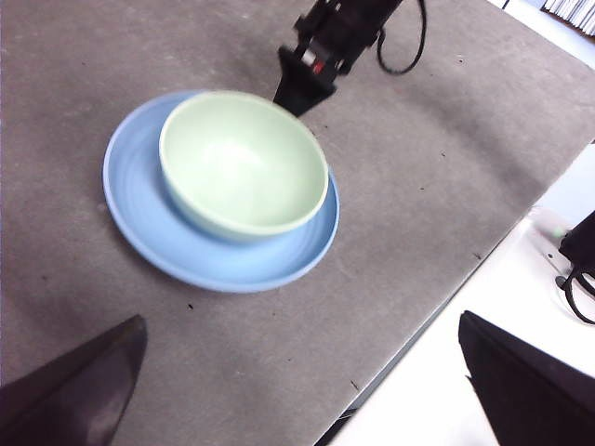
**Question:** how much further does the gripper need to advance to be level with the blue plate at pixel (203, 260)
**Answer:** 22.8 cm

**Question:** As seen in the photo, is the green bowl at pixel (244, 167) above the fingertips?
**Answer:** yes

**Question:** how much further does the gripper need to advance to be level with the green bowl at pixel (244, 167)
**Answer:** 30.7 cm

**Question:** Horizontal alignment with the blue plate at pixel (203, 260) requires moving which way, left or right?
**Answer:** left

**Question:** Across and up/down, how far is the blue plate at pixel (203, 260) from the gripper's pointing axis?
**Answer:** left by 8.9 cm, down by 8.8 cm

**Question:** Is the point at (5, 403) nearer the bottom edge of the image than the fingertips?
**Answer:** yes

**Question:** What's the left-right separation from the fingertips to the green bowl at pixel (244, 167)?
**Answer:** left by 6.0 cm

